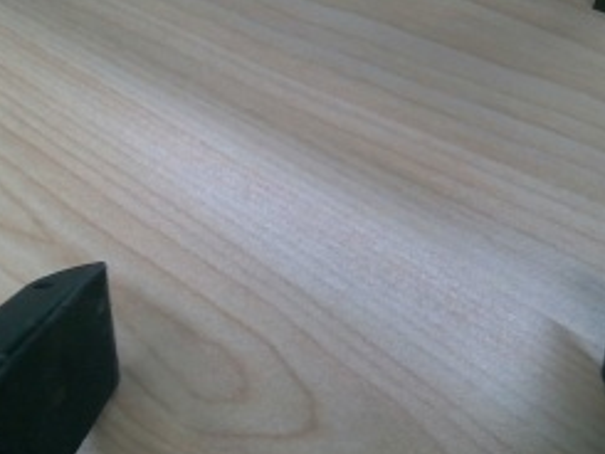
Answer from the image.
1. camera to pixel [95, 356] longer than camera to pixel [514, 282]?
no
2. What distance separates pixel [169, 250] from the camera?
11.1 cm
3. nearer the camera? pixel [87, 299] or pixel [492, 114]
pixel [87, 299]
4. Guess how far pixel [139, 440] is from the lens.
9.3 cm
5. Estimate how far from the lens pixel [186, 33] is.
14.2 cm
